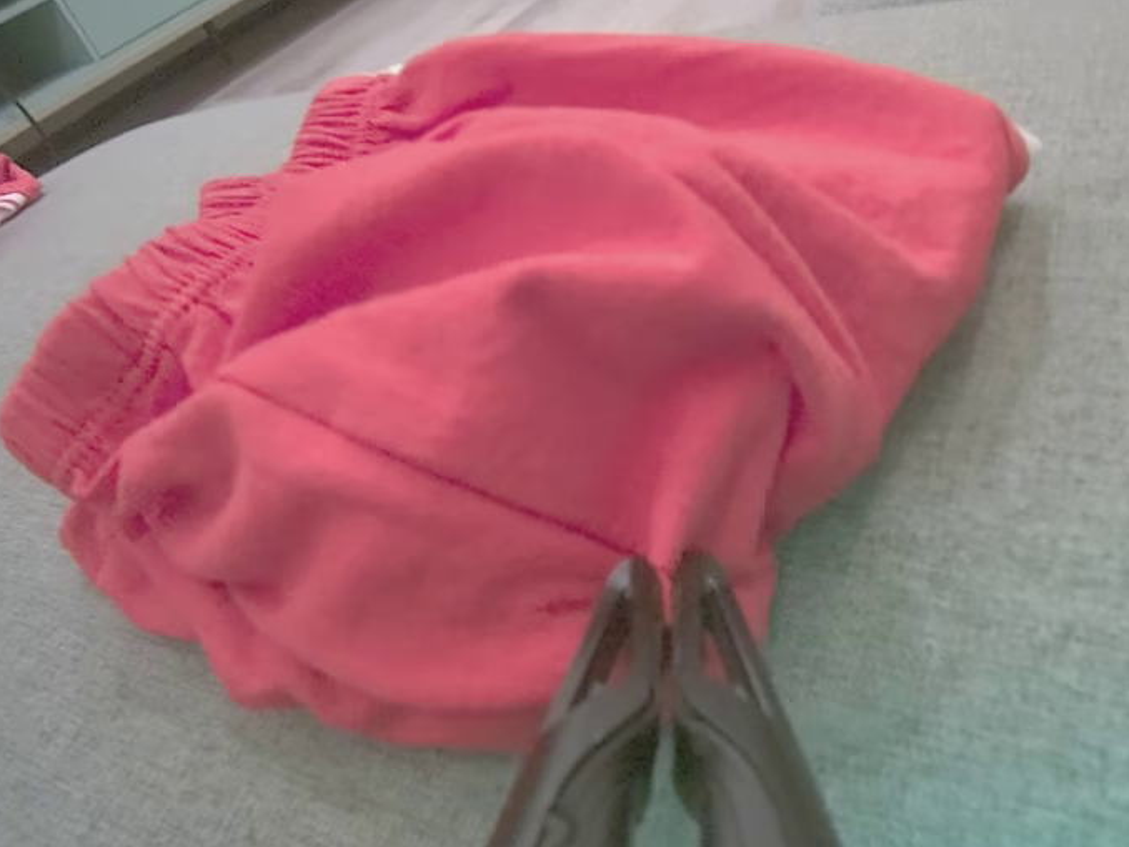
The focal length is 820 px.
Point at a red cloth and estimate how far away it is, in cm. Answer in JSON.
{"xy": [518, 346], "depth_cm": 10.4}
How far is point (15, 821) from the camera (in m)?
0.140
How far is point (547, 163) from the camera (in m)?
0.114
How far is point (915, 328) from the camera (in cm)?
12.4
